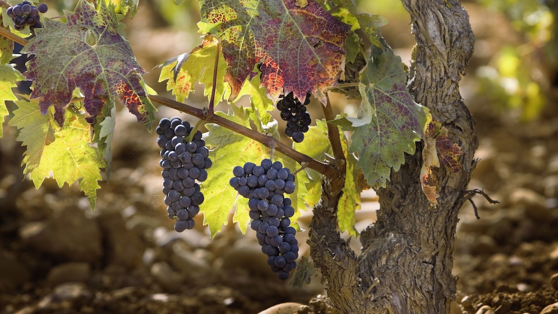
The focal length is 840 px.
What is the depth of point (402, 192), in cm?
128.2
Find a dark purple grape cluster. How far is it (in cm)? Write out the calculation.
Position in the image: (270, 211)
Endpoints: (254, 163), (287, 278)
Apparent span = √((287 − 254)² + (278 − 163)²) = 120 px
True span ≈ 15.4 cm
Depth = focal length × true span ÷ apparent span = 840 × 15.4 ÷ 120 = 107.8 cm
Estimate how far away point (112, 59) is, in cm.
107.5
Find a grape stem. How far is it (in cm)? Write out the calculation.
Position in the image: (251, 135)
Endpoints: (150, 95), (343, 172)
Apparent span = √((343 − 150)² + (172 − 95)²) = 208 px
True span ≈ 27.9 cm
Depth = focal length × true span ÷ apparent span = 840 × 27.9 ÷ 208 = 112.7 cm
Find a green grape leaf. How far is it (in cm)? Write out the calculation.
Position in the image: (385, 119)
Endpoints: (381, 185), (389, 48)
Apparent span = √((389 − 381)² + (185 − 48)²) = 137 px
True span ≈ 18.8 cm
Depth = focal length × true span ÷ apparent span = 840 × 18.8 ÷ 137 = 115.3 cm
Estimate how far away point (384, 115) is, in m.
1.148
